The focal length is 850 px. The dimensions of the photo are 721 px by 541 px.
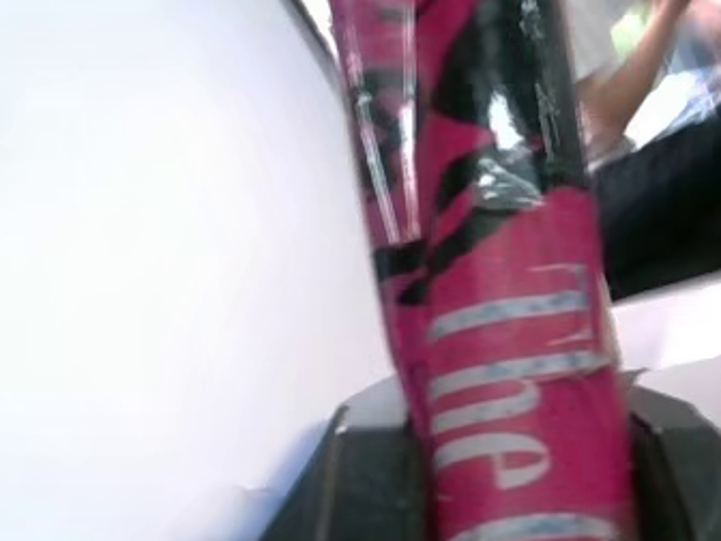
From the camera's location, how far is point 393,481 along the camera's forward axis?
6.8 cm

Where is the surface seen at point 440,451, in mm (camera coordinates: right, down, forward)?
(7, 15, 69)

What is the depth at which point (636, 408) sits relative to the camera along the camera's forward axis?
0.073m

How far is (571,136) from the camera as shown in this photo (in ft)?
0.251

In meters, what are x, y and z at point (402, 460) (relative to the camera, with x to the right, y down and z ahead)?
(0.004, 0.016, 0.070)

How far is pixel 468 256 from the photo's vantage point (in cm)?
7.1

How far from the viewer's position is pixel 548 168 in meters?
0.073

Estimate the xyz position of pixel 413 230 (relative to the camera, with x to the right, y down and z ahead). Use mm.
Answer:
(5, -3, 76)

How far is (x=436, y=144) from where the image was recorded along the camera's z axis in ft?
0.249

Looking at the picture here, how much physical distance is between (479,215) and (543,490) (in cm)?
2.3

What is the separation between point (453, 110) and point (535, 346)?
0.023 meters

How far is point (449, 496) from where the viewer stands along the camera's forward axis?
0.222 feet

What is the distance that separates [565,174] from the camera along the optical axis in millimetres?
74

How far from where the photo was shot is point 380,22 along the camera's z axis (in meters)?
0.081
